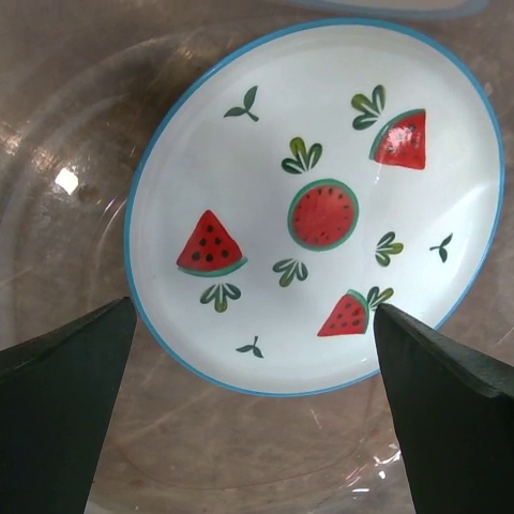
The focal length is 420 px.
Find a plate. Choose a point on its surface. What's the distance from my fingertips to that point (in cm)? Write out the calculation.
Where the fingertips would meet: at (252, 309), depth ~ 14.9 cm
Plate: at (319, 184), depth ~ 21.4 cm
Forward = object depth - fingertip depth = 21.4 - 14.9 = 6.5 cm
Right of the fingertips ~ 3.2 cm
Down from the fingertips ~ -5.6 cm
Straight-line distance = sqrt(forward**2 + right**2 + down**2) = sqrt(6.5**2 + 3.2**2 + (-5.6)**2) = 9.2 cm
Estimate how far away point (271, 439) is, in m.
0.309
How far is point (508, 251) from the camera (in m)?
0.290
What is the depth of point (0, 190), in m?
0.186
